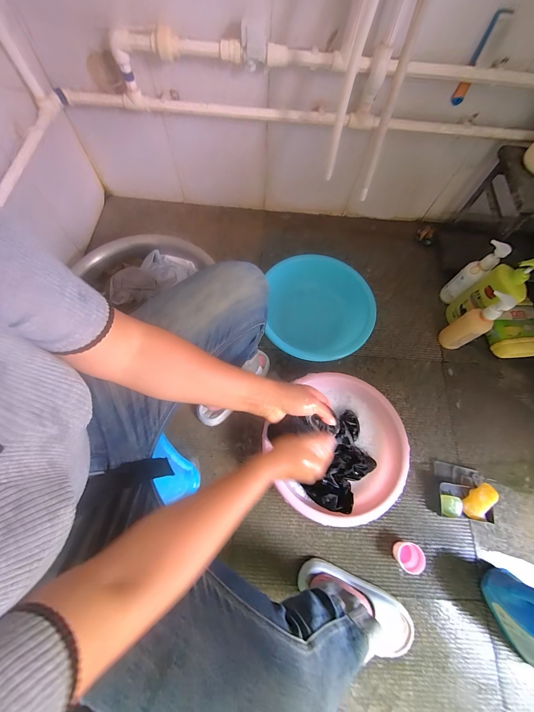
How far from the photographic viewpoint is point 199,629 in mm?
292

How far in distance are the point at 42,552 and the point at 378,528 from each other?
737 millimetres

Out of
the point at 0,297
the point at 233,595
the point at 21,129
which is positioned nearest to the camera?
the point at 0,297

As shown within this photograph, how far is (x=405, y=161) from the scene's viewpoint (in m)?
0.81

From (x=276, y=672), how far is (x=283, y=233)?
108.1 centimetres

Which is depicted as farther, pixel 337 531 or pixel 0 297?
pixel 337 531

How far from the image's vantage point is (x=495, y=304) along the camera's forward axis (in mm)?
689

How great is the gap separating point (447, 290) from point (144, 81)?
3.355 ft

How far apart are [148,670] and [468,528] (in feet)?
2.52

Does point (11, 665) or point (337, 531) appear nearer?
point (11, 665)

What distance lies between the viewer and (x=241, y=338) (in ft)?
1.50

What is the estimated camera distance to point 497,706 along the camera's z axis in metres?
0.57

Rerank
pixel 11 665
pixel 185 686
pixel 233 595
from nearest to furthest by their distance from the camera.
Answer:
pixel 11 665
pixel 185 686
pixel 233 595

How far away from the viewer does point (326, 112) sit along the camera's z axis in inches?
28.57

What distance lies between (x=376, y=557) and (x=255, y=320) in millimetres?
655

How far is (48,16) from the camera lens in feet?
2.04

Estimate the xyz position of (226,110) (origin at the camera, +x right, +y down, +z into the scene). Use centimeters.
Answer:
(-10.5, -64.1, 72.0)

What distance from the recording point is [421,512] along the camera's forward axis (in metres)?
0.71

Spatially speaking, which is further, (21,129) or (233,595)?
(21,129)

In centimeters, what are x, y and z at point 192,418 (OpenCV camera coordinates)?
(-21.1, 17.6, 77.9)

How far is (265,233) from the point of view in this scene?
3.383ft

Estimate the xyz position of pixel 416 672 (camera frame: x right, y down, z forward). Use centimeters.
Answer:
(32.1, 68.0, 59.2)

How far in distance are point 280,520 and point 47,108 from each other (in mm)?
1169
